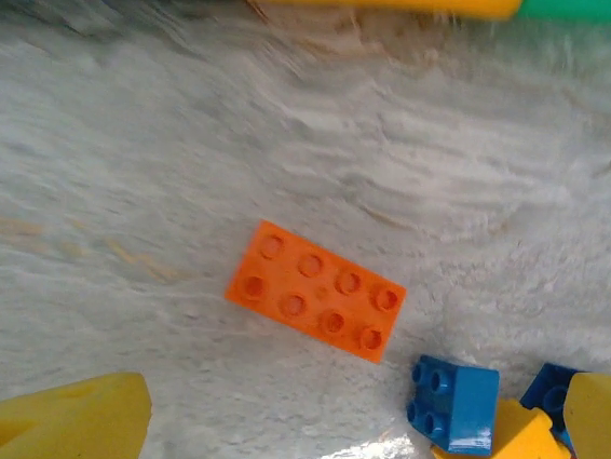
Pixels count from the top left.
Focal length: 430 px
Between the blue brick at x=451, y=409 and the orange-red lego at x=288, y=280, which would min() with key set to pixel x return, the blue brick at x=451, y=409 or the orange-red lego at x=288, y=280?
the orange-red lego
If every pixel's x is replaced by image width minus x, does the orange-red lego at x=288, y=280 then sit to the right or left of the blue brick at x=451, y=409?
right
